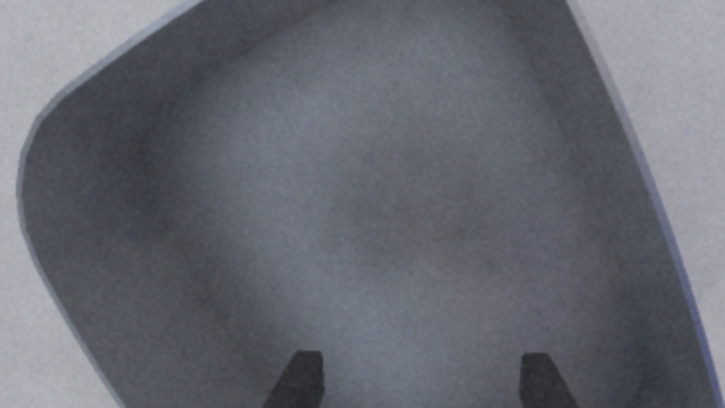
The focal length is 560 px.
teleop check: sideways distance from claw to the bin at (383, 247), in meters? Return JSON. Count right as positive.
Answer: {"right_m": -0.017}
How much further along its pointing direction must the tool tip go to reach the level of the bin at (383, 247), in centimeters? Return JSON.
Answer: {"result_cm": 6.7}
